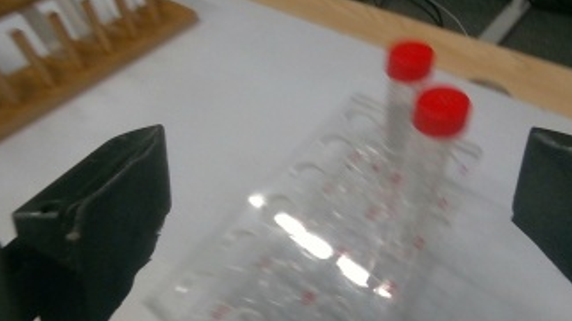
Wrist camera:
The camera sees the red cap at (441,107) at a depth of 142 mm.
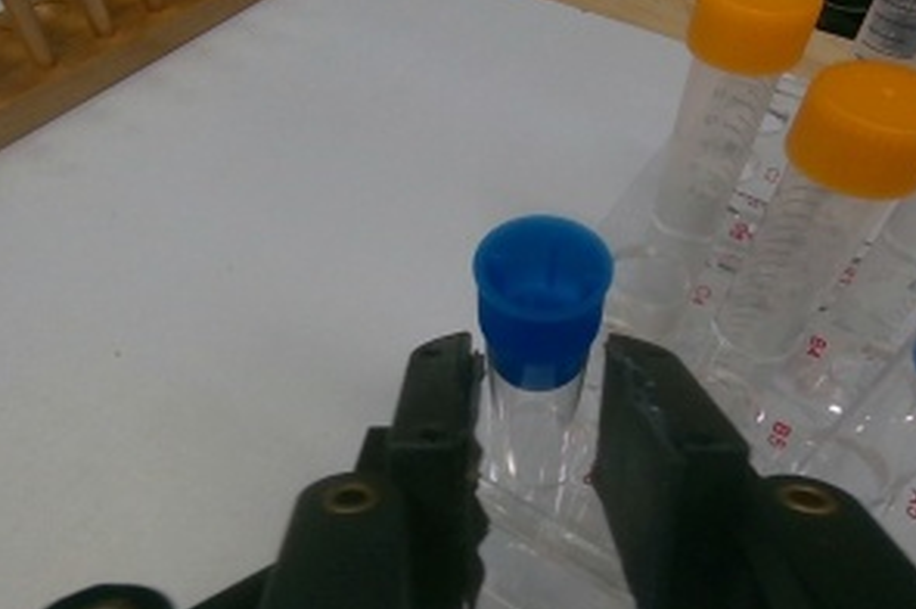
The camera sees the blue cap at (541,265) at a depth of 71 mm.
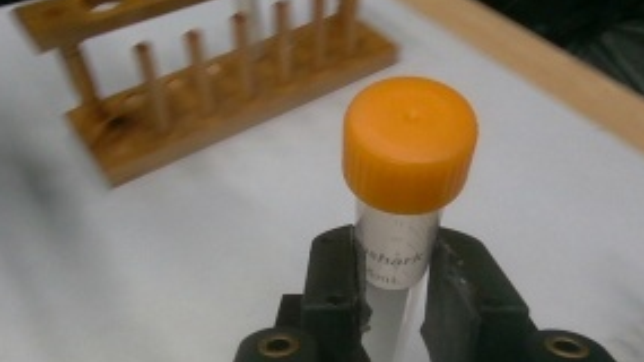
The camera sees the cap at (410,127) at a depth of 73 mm.
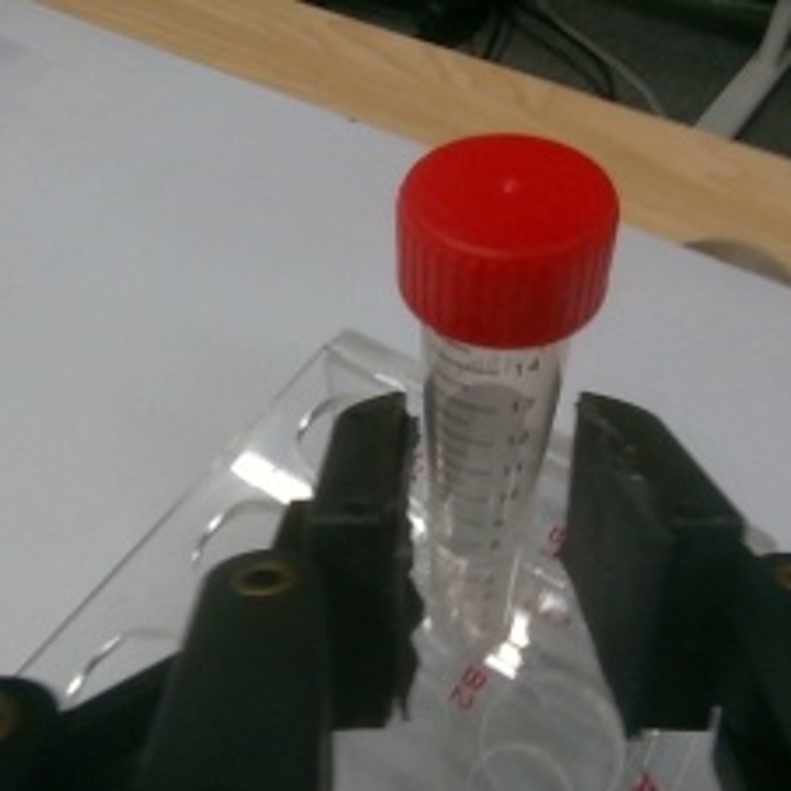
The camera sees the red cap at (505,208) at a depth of 57 mm.
